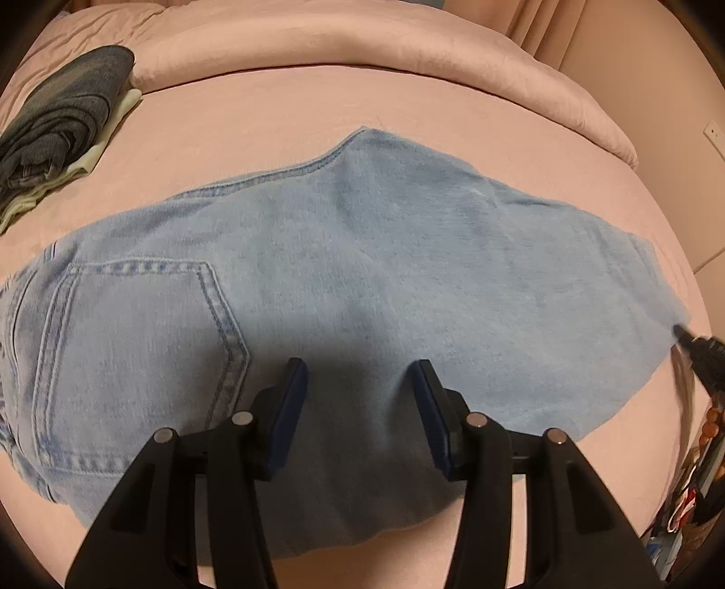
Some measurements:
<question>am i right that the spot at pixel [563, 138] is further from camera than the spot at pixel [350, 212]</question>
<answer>yes</answer>
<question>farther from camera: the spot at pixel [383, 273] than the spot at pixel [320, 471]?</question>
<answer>yes</answer>
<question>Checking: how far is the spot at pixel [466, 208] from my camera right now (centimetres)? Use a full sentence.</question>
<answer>The distance between the camera and the spot at pixel [466, 208] comes out to 16.3 centimeters.</answer>
